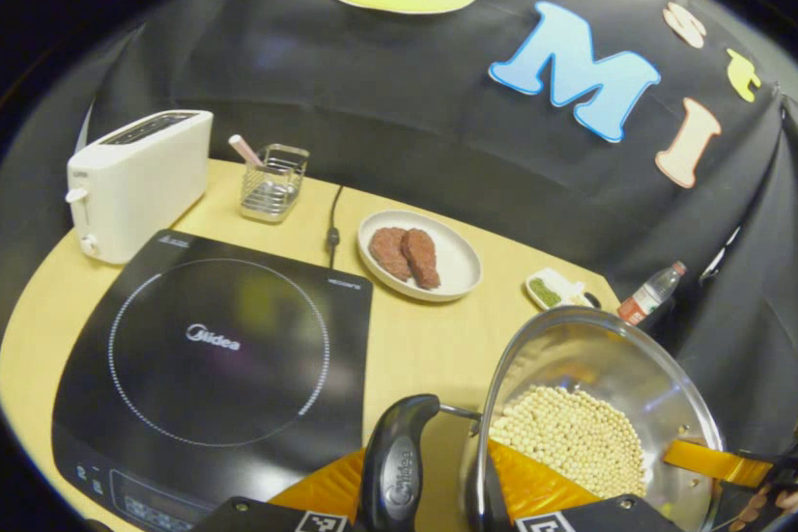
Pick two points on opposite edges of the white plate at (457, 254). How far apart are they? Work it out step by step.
True size ≈ 21.9 cm
Edges: (359, 227), (476, 285)
Apparent size = √((476 − 359)² + (285 − 227)²) = 131 px
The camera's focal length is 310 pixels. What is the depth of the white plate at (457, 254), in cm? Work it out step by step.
Distance = focal length × true size / apparent size = 310 × 21.9 / 131 = 51.8 cm
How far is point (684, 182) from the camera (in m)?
0.634
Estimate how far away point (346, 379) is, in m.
0.259
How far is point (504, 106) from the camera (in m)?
0.506
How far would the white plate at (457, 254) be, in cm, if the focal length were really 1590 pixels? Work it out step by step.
Distance = focal length × true size / apparent size = 1590 × 21.9 / 131 = 265.8 cm
